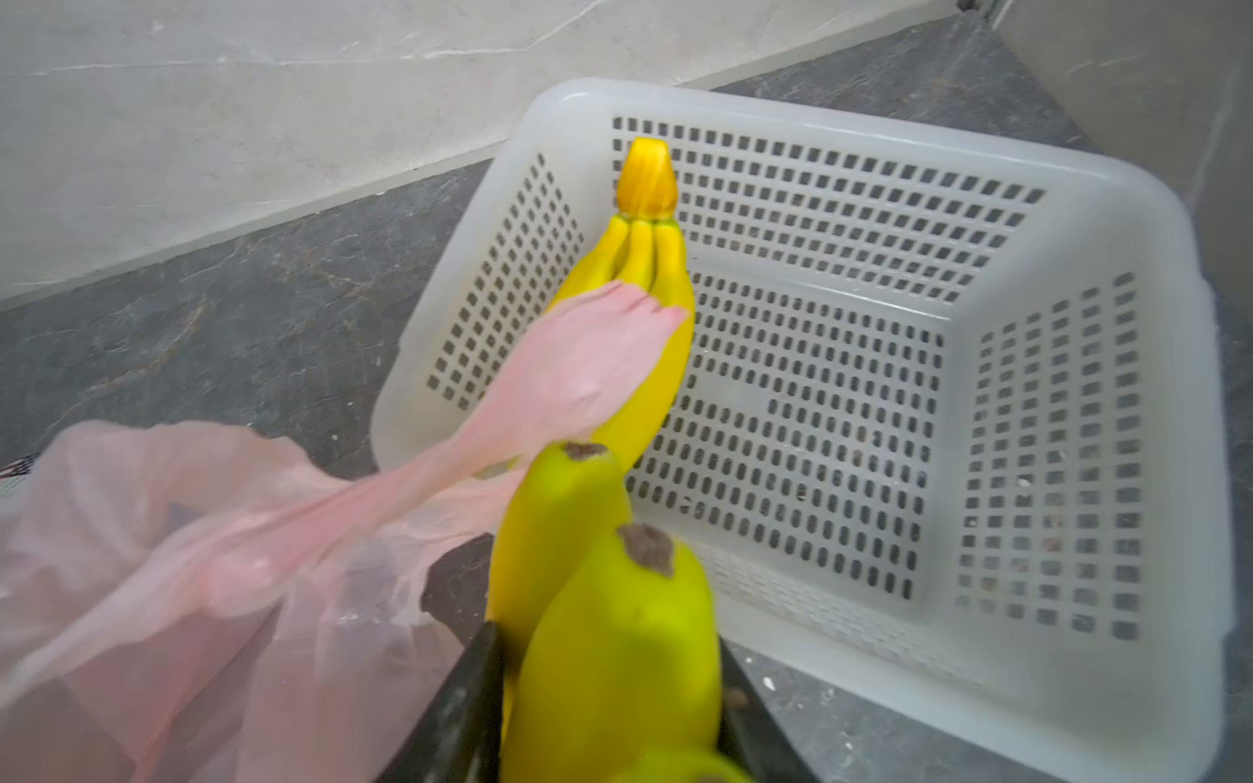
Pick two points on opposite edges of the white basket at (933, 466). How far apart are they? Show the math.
True size: about 26.9 cm
Edge pixels: (764, 652), (977, 134)
Size in the image = sqrt((977 - 764)^2 + (652 - 134)^2) = 560 px
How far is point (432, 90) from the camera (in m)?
0.380
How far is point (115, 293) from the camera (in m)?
0.415
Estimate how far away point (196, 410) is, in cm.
36.0
